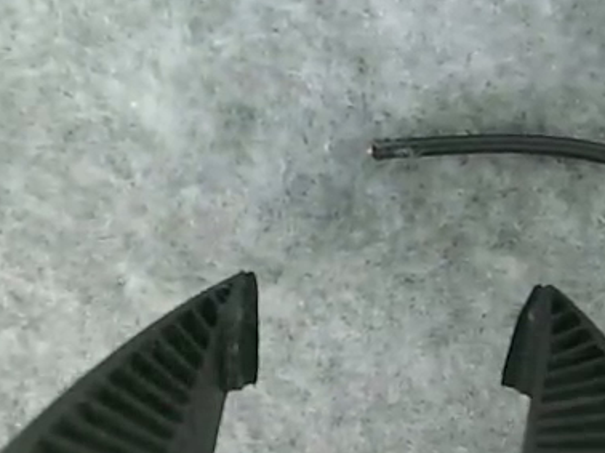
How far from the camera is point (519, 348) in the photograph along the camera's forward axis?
0.386 feet

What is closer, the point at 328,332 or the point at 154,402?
the point at 154,402

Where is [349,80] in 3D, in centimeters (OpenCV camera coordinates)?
(1.0, -3.0, 14.8)

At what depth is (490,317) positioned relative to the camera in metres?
0.158

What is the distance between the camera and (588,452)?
9.0 cm

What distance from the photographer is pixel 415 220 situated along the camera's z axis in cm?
15.4

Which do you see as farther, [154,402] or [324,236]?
[324,236]

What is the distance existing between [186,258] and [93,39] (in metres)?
0.049

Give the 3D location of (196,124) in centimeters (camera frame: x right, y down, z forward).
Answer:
(-2.2, -2.1, 14.9)

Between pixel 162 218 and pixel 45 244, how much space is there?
2.5cm

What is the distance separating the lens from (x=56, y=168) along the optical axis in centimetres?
15.0

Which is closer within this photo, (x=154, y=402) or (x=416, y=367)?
(x=154, y=402)

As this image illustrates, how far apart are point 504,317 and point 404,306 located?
0.022 m

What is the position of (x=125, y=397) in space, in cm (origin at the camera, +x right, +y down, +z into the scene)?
(-2.3, 2.2, 9.7)

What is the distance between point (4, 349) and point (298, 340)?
6.2 centimetres

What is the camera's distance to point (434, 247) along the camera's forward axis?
155 millimetres

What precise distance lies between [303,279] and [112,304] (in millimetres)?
41

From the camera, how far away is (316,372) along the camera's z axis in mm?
160

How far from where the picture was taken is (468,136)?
0.149 meters

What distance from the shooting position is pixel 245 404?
16.1 cm

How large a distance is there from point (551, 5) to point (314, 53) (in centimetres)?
5.0
